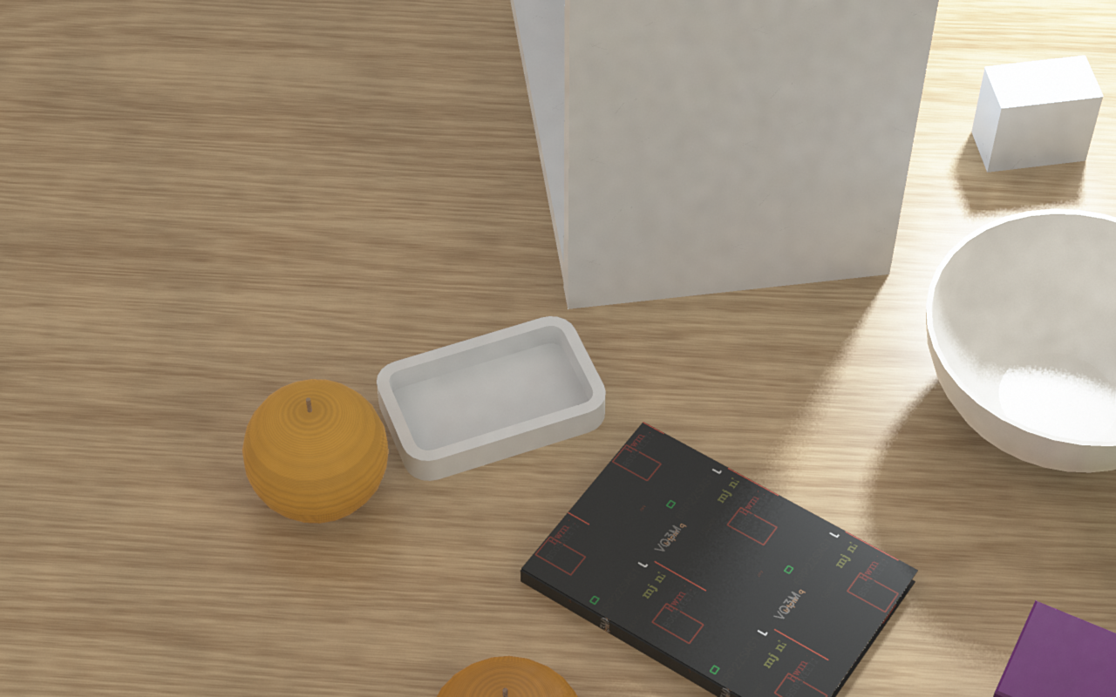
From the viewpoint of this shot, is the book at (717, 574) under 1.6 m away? yes
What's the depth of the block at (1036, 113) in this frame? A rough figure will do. 1.4 m
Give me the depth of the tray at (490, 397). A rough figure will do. 1.3 m
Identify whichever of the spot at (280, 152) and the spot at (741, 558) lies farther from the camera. the spot at (280, 152)
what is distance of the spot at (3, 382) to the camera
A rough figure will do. 1.3 m
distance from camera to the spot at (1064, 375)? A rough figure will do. 1.3 m
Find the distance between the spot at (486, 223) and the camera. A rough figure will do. 1.4 m
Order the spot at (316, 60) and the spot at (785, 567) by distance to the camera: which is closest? the spot at (785, 567)
